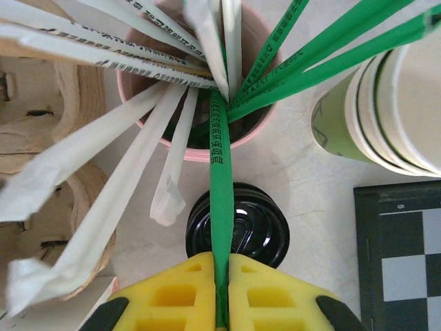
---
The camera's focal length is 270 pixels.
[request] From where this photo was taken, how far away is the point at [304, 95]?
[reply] around 272 millimeters
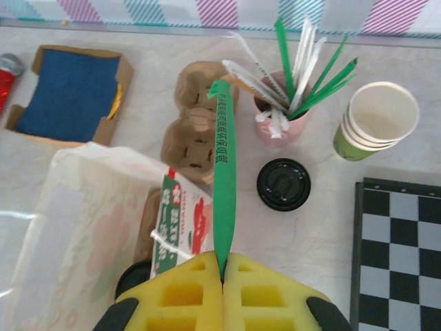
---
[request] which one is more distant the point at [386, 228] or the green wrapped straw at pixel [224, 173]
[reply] the point at [386, 228]
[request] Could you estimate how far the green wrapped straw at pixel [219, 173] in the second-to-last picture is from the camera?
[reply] around 98 millimeters
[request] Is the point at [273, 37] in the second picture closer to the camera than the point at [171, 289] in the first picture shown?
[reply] no
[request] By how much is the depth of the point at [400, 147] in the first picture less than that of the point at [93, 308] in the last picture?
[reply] 217 millimeters
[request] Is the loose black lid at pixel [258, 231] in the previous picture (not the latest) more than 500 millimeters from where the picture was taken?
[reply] no
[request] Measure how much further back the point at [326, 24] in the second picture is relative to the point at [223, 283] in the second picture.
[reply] around 502 millimeters
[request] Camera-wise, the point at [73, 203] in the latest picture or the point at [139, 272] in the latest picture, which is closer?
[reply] the point at [73, 203] in the latest picture
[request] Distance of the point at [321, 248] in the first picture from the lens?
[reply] around 281 millimeters
